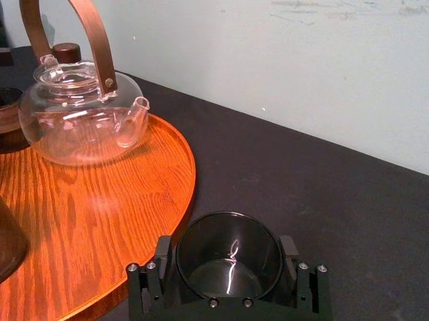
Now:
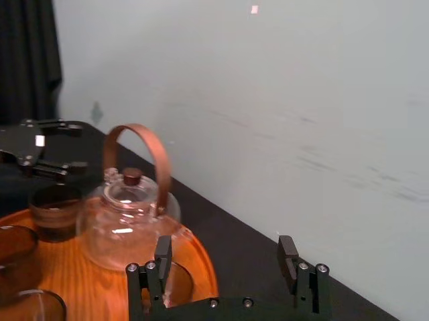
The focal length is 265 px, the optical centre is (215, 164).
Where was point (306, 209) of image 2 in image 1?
[293, 72]
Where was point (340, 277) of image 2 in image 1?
[338, 142]
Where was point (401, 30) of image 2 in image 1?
out of view
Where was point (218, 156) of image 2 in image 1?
[186, 37]
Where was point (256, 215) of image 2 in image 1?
[239, 97]
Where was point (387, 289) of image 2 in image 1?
[390, 141]
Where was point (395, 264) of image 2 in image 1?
[399, 109]
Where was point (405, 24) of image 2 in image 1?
out of view
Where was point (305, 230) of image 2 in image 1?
[295, 98]
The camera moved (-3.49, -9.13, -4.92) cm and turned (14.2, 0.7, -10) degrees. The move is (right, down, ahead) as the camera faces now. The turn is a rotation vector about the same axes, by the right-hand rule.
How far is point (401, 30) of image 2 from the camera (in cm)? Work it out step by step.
Match in image 1: out of view, so can't triangulate
Depth ≈ 31.9 cm
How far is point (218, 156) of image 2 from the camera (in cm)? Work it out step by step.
Match in image 1: (186, 37)
Lens distortion: small
Without the rotation = (186, 37) rotated by (-14.2, -0.7, 10) degrees = (200, 107)
Shift in y = 107 − 156 = -49 px
Pixels from centre = 107 − 164 = -57 px
Depth = (focal length × move down − pixels from centre × move ahead) ÷ shift = (265 × (-9.13) − (-57) × (-4.92)) ÷ (-49) = (-2419.45 − 280.44) ÷ (-49) = -2699.89 ÷ (-49) = 55.1 cm
